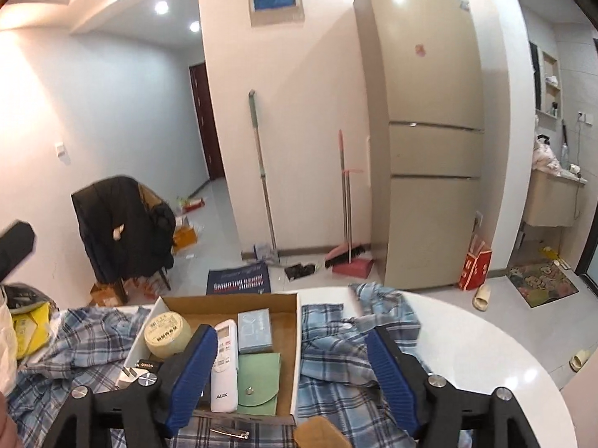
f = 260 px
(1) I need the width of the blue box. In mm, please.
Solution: 46
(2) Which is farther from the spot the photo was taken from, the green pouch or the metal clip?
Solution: green pouch
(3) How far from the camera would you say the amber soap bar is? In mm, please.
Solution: 215
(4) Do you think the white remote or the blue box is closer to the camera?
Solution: white remote
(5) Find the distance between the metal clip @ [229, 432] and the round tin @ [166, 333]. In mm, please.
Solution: 160
